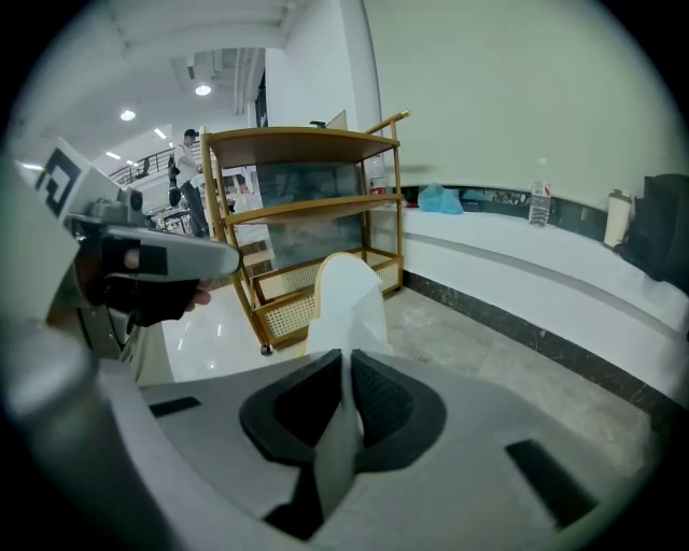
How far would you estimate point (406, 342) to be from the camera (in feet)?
1.70

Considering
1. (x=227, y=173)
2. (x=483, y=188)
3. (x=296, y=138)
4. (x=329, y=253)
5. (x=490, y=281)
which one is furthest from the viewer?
(x=227, y=173)

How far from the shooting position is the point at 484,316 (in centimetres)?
50.5

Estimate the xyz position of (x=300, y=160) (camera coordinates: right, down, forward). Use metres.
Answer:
(-0.211, -0.474, 0.624)

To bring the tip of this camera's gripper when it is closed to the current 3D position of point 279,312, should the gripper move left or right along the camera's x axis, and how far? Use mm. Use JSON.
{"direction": "left", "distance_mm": 217}

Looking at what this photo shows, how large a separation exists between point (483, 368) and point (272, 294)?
896 mm

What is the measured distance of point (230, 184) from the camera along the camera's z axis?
162.1 centimetres

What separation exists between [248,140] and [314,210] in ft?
0.91

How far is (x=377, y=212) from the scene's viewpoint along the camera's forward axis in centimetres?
84.3

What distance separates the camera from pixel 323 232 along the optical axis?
826 mm

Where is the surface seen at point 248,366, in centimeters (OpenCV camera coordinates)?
(-35.2, 34.8, 45.9)

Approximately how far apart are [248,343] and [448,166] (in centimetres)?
116.3

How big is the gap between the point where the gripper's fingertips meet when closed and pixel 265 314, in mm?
446

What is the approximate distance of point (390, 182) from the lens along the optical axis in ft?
2.88

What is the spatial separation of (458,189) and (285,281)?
92.3 centimetres

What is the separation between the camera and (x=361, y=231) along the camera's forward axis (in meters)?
0.95

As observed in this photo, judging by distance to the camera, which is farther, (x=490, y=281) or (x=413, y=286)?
(x=413, y=286)

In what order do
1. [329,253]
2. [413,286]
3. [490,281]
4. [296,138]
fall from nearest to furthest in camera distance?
1. [296,138]
2. [490,281]
3. [413,286]
4. [329,253]

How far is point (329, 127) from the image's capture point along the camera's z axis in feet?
2.93

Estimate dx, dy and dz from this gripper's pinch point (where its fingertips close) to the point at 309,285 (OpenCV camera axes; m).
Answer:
(-0.200, 0.044, 0.729)

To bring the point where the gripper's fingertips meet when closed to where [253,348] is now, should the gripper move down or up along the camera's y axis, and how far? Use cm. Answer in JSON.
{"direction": "down", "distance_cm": 26.3}

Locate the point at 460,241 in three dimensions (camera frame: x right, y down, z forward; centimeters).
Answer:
(41.1, -9.5, 52.0)

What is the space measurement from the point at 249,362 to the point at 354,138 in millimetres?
862

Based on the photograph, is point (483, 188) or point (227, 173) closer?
point (483, 188)

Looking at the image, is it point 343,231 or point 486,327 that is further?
point 343,231

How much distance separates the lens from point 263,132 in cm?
31.3

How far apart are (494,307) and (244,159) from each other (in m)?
1.06
